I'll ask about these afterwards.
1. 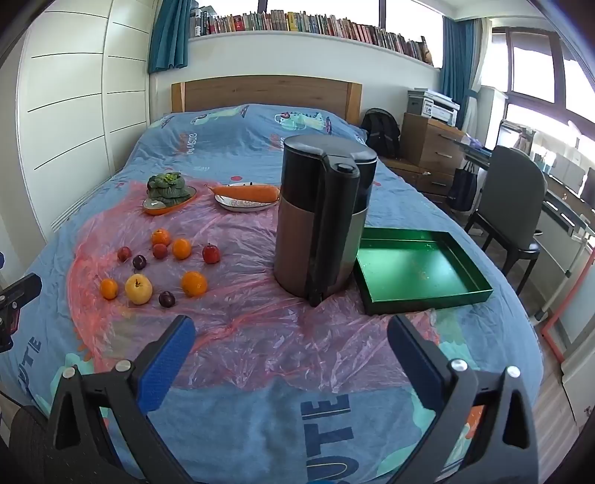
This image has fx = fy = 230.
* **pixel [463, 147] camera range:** 1.151 meters.
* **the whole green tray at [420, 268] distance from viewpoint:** 0.427 meters.
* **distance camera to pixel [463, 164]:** 1.481 meters.
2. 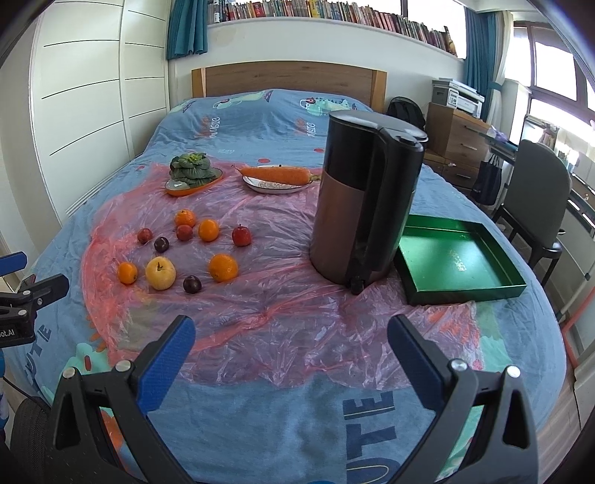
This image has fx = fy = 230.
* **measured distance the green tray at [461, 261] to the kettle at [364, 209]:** 0.292 meters.
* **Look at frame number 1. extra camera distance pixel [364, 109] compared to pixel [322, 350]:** 1.312 meters.
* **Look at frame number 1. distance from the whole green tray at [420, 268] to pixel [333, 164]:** 0.343 meters.
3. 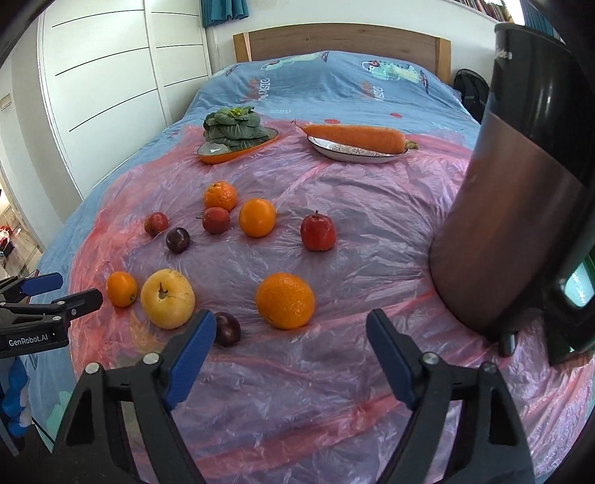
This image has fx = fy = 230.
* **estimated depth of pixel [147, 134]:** 0.955 meters.
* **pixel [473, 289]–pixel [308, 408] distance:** 0.152 meters.
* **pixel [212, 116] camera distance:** 0.385 meters.
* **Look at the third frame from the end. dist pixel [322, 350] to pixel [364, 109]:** 1.943 meters.
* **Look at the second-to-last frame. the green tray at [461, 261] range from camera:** 0.367 meters.
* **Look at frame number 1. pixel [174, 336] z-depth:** 0.087 meters.
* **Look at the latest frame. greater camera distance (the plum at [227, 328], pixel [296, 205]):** Pixel [296, 205].
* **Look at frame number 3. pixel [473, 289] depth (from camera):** 0.138 meters.
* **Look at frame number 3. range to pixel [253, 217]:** 0.231 meters.
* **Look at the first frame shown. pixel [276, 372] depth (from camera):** 0.255 meters.
